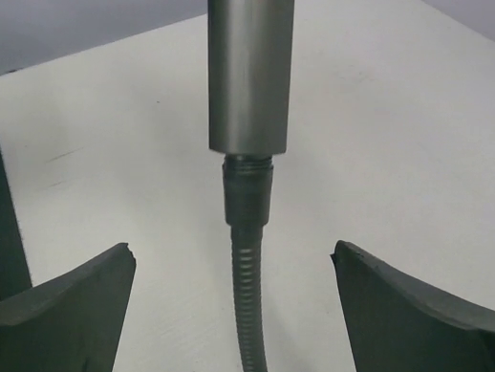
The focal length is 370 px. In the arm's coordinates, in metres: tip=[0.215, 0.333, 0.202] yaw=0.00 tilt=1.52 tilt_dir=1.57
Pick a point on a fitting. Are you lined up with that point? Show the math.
Fitting: pixel (247, 188)
Going straight down, the gripper lands at: (242, 368)
Error right in the picture ≈ 0.005 m
Error up in the picture ≈ 0.014 m
Picture right, in the arm's axes = (cos(yaw), sin(yaw)) = (cos(0.00), sin(0.00)) = (1.000, 0.000)
Picture up, in the arm's axes = (-sin(yaw), cos(yaw)) = (0.000, 1.000)
Move = error right × picture right + error up × picture up = 0.005 × (1.000, 0.000) + 0.014 × (0.000, 1.000) = (0.005, 0.014) m
Goal = tip + move = (0.215, 0.333) + (0.005, 0.014) = (0.220, 0.347) m
Distance to move = √(0.005² + 0.014²) = 0.015 m
Lined up (within 0.02 m)? 0.015 < 0.02, so yes
